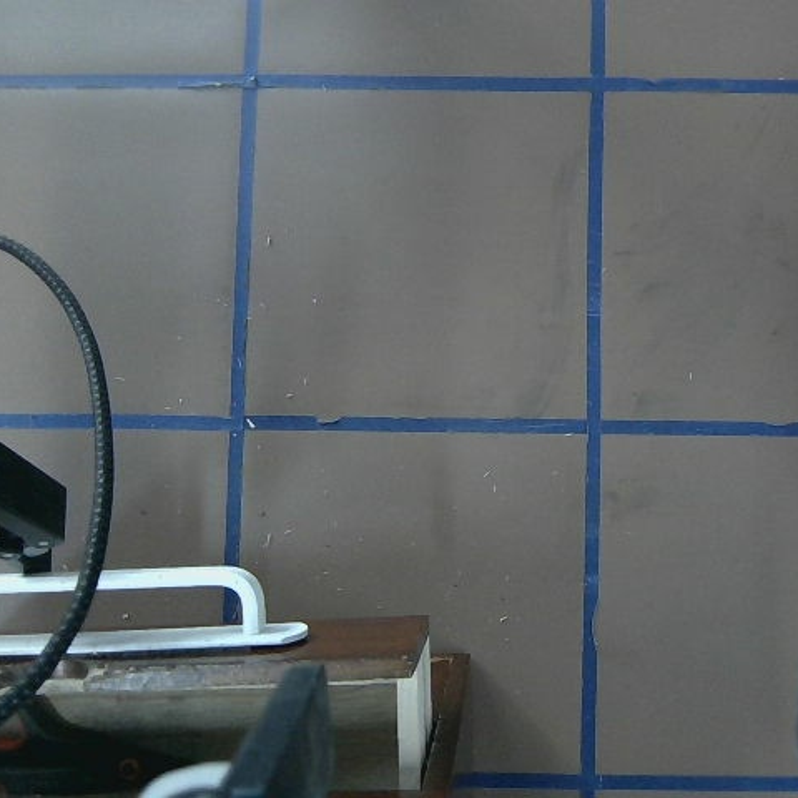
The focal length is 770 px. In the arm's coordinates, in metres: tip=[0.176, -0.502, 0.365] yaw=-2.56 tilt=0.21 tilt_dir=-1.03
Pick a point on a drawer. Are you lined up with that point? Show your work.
Drawer: pixel (216, 700)
Spot straight below the gripper: (520, 543)
Offset right in the image ≈ -0.144 m
Offset up in the image ≈ -0.055 m
Image right, in the arm's axes = (cos(yaw), sin(yaw)) = (cos(-2.56), sin(-2.56)) = (-0.836, -0.549)
Image up, in the arm's axes = (-sin(yaw), cos(yaw)) = (0.549, -0.836)
Move = offset right * image right + offset up * image up = -0.144 * (-0.836, -0.549) + (-0.055) * (0.549, -0.836) = (0.090, 0.125) m
New position = tip + move = (0.176, -0.502) + (0.090, 0.125) = (0.266, -0.377) m
Distance to move = sqrt(0.090^2 + 0.125^2) = 0.154 m
Lined up (within 0.02 m)? 0.154 >= 0.02, so no
